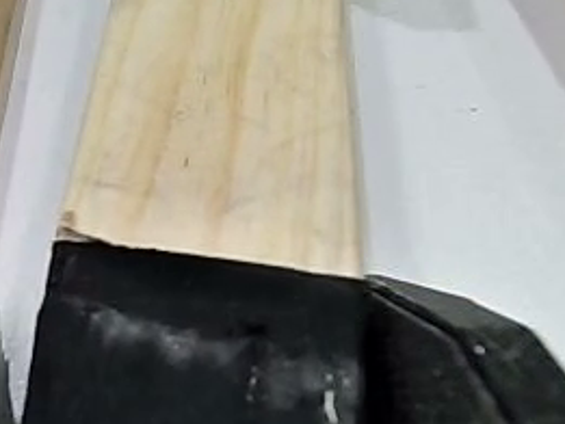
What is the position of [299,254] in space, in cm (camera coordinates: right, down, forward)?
(0.2, 0.6, 8.8)

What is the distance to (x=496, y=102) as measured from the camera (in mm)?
130

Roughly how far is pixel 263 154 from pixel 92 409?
0.145 feet

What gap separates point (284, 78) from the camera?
106 mm

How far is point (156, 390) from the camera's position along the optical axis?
7.6cm

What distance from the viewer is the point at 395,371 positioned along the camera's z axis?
8.3cm

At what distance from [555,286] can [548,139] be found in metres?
0.030

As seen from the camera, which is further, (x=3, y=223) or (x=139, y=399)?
(x=3, y=223)

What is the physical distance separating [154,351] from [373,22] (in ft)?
0.300

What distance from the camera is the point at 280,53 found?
0.362 ft

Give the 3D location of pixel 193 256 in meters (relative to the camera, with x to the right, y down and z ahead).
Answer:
(-0.012, 0.006, 0.087)

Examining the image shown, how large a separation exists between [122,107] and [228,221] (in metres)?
0.026

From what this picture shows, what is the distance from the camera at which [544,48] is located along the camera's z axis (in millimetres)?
140

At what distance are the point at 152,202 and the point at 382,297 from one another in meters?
0.033

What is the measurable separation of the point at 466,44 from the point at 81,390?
10.3cm

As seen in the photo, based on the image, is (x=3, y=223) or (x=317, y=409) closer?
(x=317, y=409)

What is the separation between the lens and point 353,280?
0.283ft

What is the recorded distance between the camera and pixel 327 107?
10.4 cm

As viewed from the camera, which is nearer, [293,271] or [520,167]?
[293,271]

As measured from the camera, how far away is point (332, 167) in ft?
0.324

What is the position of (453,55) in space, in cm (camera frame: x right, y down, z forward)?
(3.2, -3.0, 13.7)
